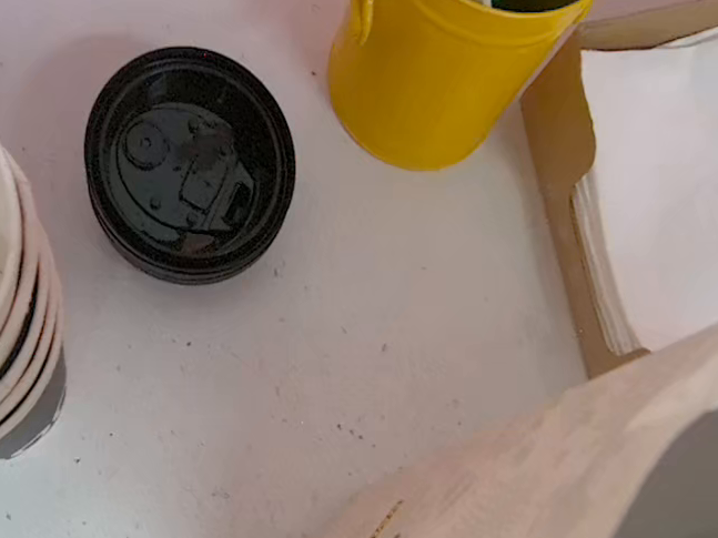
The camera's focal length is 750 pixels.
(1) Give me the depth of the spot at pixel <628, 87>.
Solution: Approximately 0.40 metres.
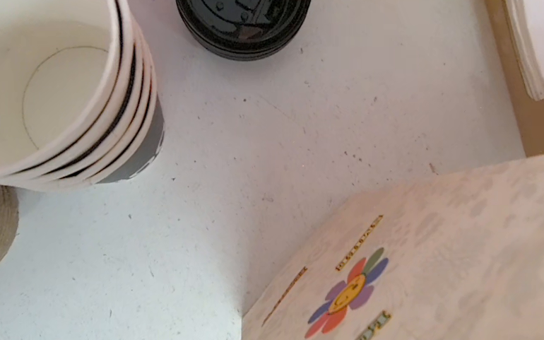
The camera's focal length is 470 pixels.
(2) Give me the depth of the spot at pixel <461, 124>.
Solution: Approximately 0.34 metres.
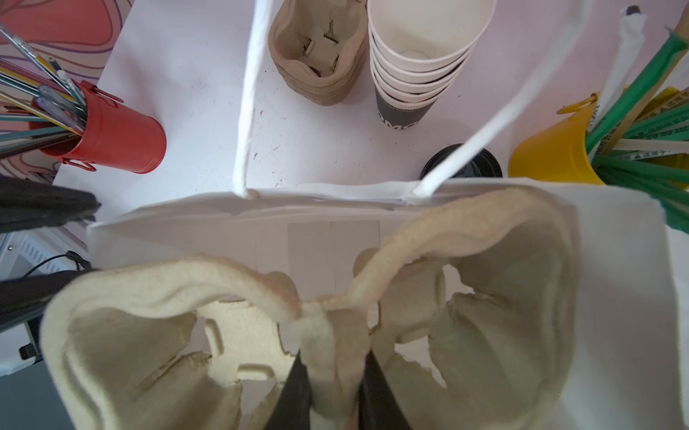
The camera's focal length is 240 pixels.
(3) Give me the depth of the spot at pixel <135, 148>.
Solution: Approximately 0.36 metres.
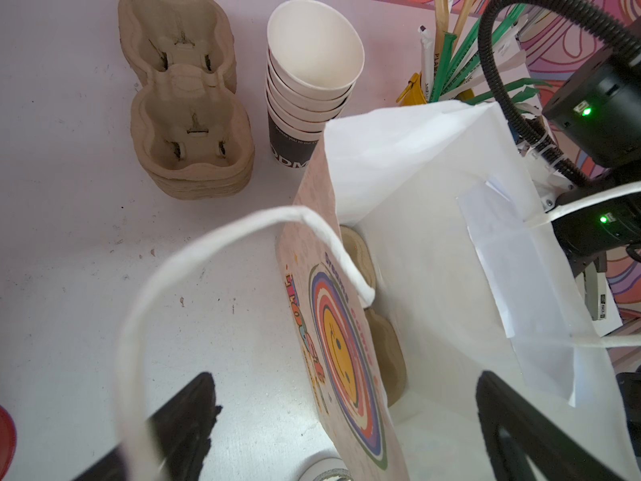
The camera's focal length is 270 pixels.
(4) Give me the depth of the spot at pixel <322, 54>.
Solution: Approximately 0.27 metres.
